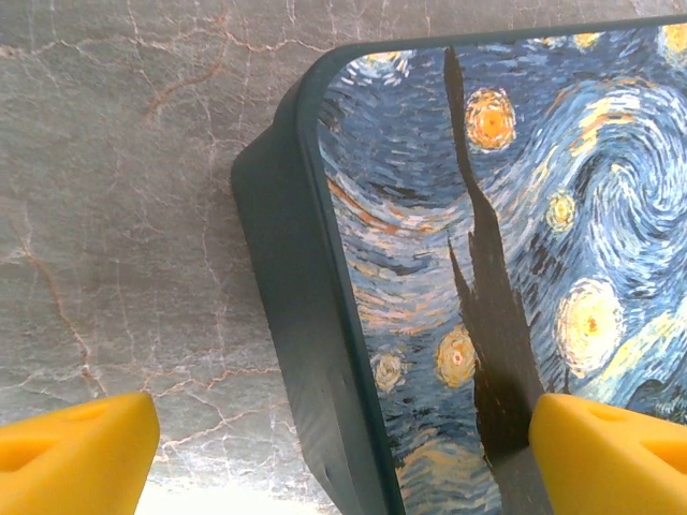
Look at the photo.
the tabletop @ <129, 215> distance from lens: 4.9 in
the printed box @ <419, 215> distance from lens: 3.0 in
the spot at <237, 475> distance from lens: 5.5 in
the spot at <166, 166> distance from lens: 5.0 in
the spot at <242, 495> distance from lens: 5.6 in
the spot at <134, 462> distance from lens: 3.4 in
